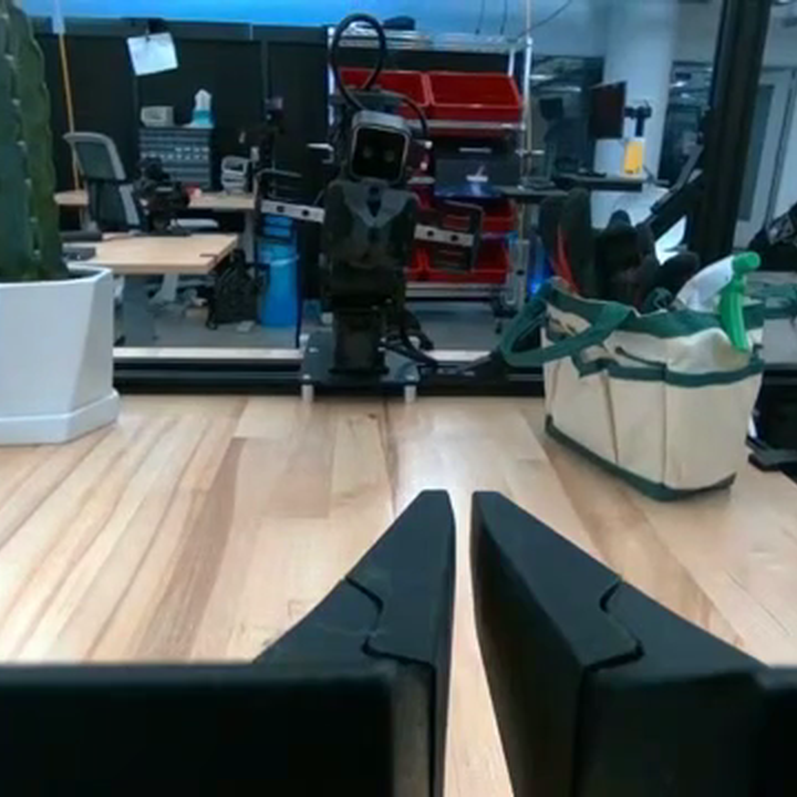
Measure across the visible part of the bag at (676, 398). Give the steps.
Actual size ≈ 17.0 cm
Edge pixels: (545, 383), (752, 408)
Size in pixels = √((752 − 545)² + (408 − 383)²) = 209 px
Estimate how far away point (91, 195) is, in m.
3.213
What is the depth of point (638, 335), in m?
0.520
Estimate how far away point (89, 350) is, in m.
0.627
